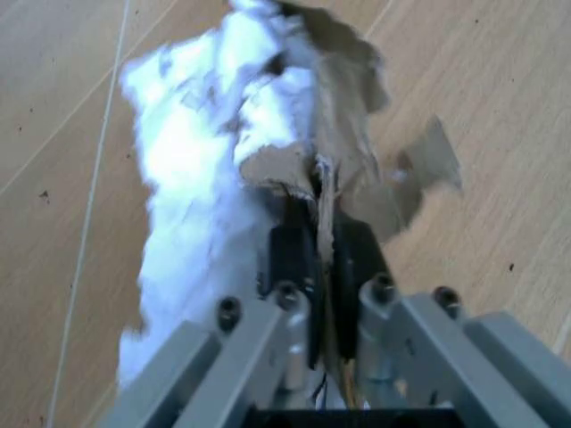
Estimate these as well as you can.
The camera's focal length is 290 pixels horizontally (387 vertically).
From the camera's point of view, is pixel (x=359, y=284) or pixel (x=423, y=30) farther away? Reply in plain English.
That would be pixel (x=423, y=30).

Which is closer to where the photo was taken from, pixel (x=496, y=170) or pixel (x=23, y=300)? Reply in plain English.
Should be pixel (x=496, y=170).

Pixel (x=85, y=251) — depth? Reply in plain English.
Roughly 18 cm from the viewpoint.

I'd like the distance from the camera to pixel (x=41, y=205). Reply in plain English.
Roughly 19 cm.

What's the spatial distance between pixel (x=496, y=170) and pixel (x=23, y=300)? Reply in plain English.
It's about 28 cm.

